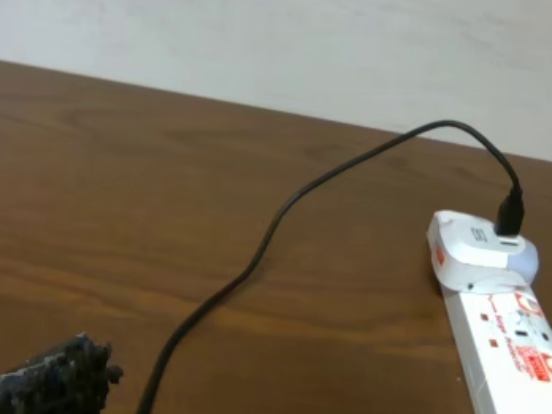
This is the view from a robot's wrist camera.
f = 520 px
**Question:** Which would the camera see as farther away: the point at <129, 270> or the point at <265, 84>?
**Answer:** the point at <265, 84>

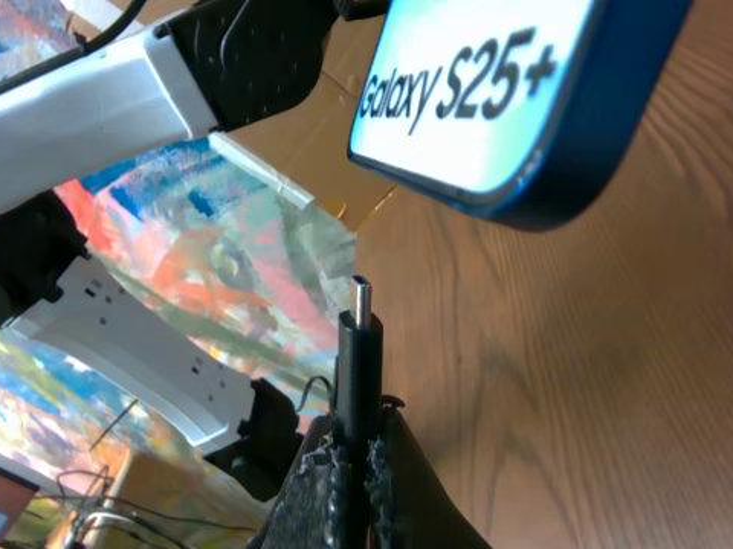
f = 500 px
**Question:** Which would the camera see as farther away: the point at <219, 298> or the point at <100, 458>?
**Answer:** the point at <100, 458>

